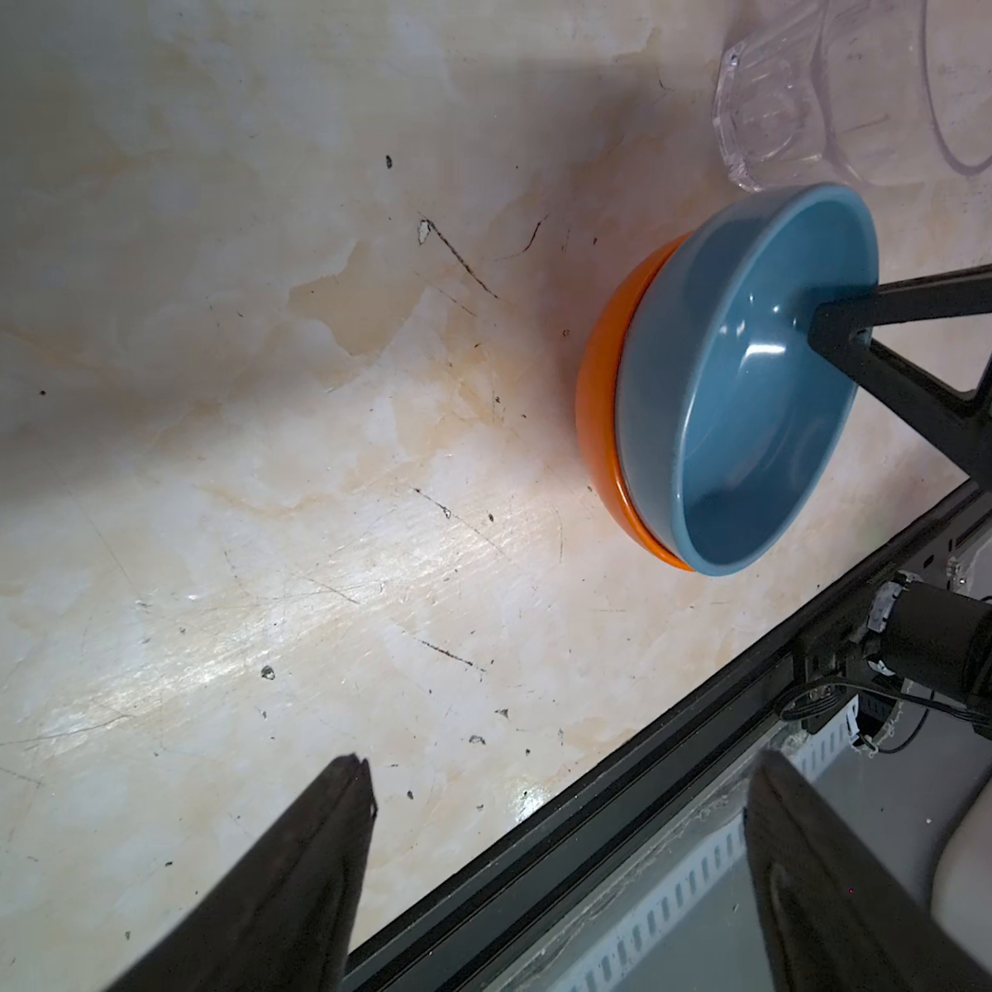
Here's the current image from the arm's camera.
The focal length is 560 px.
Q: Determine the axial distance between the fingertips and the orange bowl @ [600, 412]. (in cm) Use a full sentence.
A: The approach-axis offset between the TCP and the orange bowl @ [600, 412] is 10.5 centimetres.
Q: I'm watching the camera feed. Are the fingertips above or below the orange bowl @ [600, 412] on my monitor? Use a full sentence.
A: In the camera image, the fingertips are below the orange bowl @ [600, 412].
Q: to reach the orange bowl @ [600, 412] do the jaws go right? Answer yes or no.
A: Yes.
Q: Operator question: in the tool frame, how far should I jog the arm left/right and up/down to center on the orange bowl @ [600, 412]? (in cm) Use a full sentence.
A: The in-plane displacement from the gripper axis to the orange bowl @ [600, 412] amounts to 1.8 centimetres right and 2.5 centimetres up.
